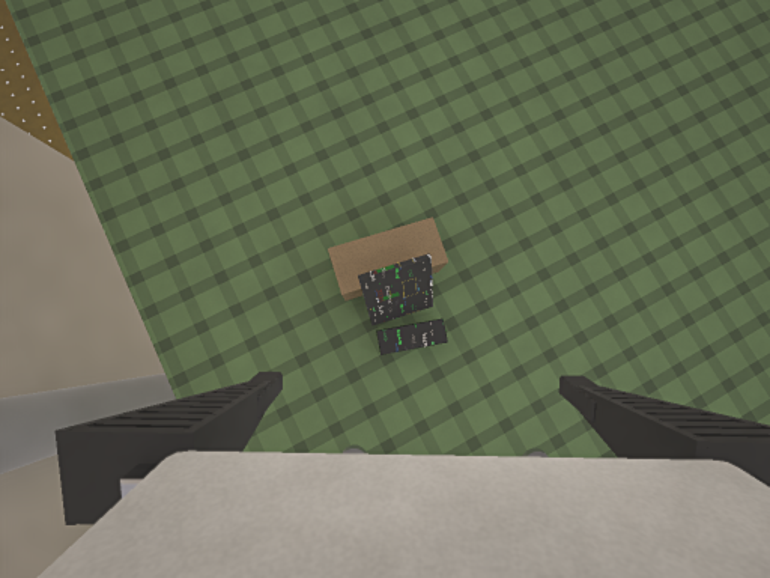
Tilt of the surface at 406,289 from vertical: 31°
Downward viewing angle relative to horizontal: 81°
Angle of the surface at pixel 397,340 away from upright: 90°
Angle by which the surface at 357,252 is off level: 0°
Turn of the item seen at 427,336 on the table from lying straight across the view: 10°
